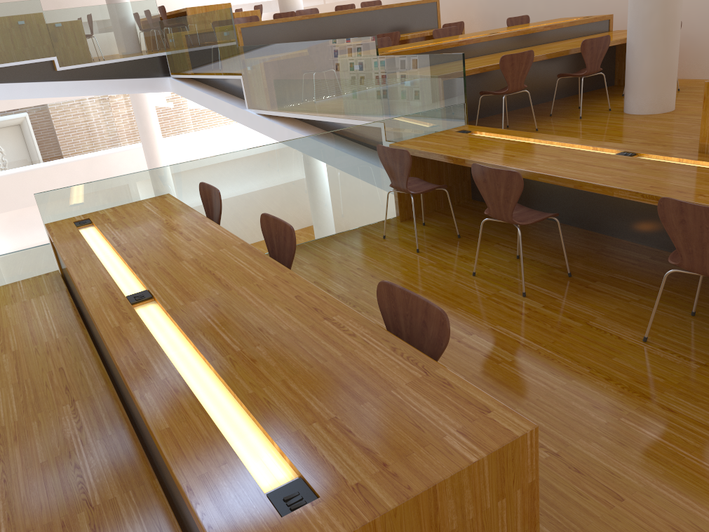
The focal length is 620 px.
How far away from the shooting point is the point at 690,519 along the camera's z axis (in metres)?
1.90

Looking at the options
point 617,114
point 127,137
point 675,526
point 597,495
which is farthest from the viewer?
point 127,137

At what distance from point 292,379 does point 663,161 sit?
2.56 meters

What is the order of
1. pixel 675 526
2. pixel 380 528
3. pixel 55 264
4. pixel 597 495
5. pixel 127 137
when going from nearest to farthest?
1. pixel 380 528
2. pixel 675 526
3. pixel 597 495
4. pixel 55 264
5. pixel 127 137

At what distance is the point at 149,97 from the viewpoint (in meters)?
12.3

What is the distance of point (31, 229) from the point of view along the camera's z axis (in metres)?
13.9

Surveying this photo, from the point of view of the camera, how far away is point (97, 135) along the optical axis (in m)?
13.9

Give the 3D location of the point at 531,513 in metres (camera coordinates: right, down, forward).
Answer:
(0.44, 0.61, 1.54)

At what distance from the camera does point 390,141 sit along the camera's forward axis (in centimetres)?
472

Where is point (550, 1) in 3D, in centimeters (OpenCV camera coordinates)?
(264, -355, 836)

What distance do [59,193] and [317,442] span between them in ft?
9.80

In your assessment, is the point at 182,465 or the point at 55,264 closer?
the point at 182,465

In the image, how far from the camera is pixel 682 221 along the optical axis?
8.22ft

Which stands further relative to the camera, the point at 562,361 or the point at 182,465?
the point at 562,361

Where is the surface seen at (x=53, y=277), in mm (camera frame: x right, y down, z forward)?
(-1814, 70, 3752)

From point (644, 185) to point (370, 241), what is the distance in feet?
6.52

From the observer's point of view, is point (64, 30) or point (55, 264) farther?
point (64, 30)

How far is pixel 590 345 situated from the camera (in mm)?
2866

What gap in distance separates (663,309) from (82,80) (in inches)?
358

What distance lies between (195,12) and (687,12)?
280 inches

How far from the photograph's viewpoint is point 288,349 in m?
1.94

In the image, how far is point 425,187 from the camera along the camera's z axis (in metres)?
4.30

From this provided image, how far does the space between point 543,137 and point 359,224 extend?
148 centimetres
